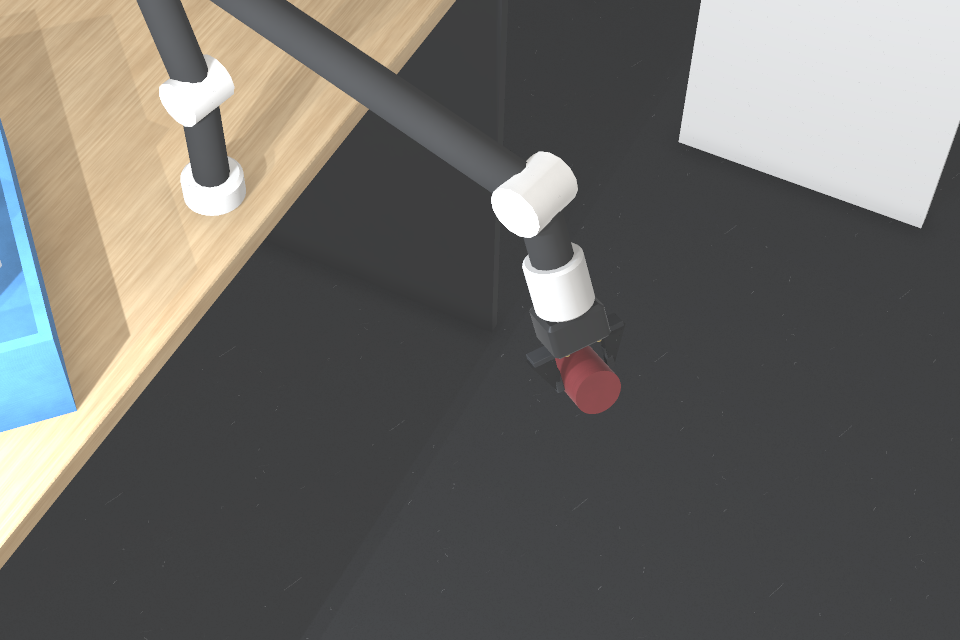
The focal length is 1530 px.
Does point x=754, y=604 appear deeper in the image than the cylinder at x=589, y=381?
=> yes
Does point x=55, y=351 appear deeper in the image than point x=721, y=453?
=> no
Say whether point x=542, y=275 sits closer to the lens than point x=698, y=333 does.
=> yes
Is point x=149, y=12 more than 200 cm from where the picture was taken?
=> no
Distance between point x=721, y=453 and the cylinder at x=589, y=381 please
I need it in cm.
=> 117 cm
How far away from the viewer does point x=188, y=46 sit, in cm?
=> 158 cm
